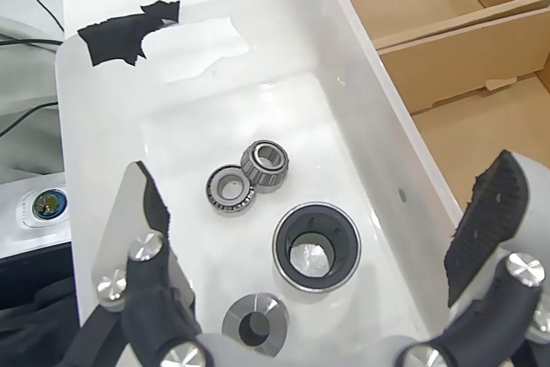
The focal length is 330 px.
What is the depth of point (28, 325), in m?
0.472
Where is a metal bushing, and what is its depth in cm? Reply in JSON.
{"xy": [265, 161], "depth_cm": 26.3}
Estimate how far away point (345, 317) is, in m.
0.231
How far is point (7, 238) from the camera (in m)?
0.448
